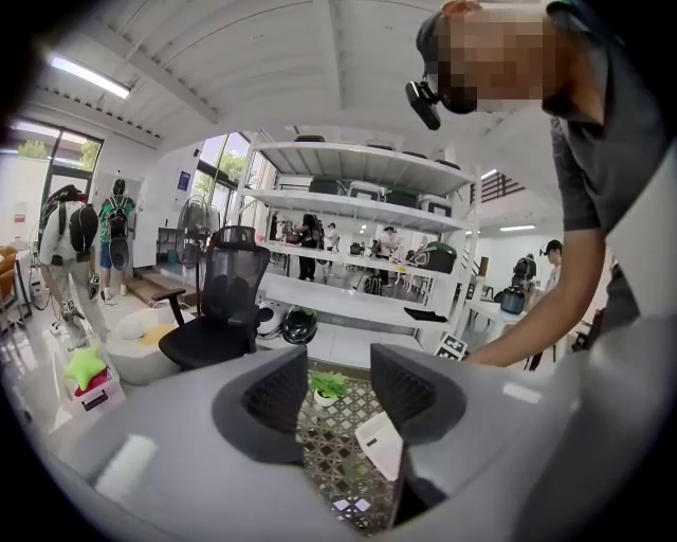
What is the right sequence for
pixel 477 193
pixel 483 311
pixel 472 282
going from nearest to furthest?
pixel 477 193, pixel 483 311, pixel 472 282

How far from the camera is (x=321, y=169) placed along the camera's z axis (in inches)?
58.35

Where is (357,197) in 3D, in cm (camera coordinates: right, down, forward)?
(13.3, -60.5, 126.7)

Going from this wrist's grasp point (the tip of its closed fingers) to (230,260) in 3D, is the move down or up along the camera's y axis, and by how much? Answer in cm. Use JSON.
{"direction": "up", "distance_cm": 11.5}

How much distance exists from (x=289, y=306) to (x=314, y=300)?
44.9 cm

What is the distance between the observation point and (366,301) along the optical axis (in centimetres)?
150.7

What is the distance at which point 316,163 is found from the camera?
4.435 feet

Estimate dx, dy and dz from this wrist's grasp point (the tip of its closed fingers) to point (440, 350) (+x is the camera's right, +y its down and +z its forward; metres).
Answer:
(0.248, 0.157, 0.236)

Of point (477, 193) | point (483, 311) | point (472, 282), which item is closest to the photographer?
point (477, 193)

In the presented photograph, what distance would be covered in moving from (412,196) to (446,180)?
38.7cm

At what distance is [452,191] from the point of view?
1327 millimetres

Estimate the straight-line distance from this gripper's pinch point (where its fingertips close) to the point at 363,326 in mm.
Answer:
1819

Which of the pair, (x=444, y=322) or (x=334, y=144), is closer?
(x=334, y=144)

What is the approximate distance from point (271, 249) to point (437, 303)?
1.775 m

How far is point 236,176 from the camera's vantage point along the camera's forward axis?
460.0 cm

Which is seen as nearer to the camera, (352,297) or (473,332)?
(352,297)

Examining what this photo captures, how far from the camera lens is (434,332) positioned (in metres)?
1.579

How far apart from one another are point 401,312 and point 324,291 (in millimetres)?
750

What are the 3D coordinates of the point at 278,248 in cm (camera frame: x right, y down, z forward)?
(-47.6, -16.2, 116.5)

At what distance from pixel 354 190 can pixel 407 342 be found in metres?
1.678

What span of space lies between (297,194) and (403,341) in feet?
5.906

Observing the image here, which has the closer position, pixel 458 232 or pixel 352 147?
pixel 352 147

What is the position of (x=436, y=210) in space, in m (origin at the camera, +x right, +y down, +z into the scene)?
(0.814, -0.508, 1.202)

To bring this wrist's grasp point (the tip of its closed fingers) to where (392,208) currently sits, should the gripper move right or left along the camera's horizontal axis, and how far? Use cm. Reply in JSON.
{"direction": "right", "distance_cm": 35.9}

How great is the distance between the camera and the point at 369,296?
1643mm

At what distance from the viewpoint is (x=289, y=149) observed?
1.118 m

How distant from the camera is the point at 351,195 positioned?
126.5 cm
